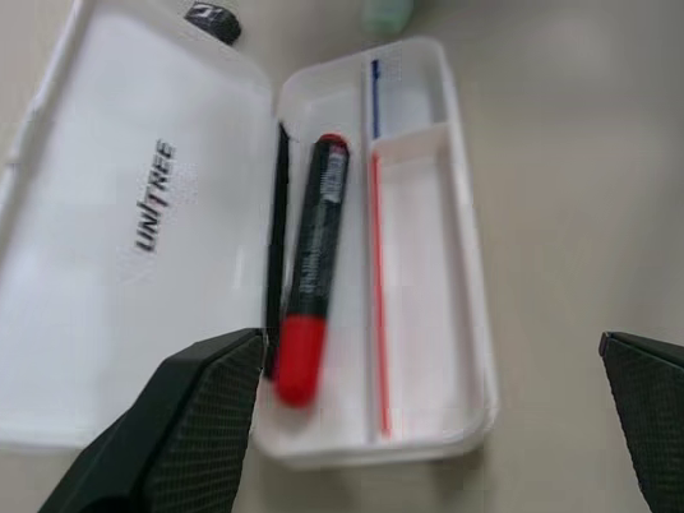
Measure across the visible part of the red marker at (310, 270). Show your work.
Physical size ≈ 1.4 cm
Endpoints: (294, 268), (333, 274)
Apparent size = sqrt((333 - 294)^2 + (274 - 268)^2) = 39 px
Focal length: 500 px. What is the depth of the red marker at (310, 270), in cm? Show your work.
Depth = focal length * physical size / apparent size = 500 * 1.4 / 39 = 17.9 cm
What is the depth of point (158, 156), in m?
0.17
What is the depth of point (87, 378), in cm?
13.1
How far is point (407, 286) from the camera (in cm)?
18.4
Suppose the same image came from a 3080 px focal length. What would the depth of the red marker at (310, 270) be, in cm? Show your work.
Depth = focal length * physical size / apparent size = 3080 * 1.4 / 39 = 110.6 cm
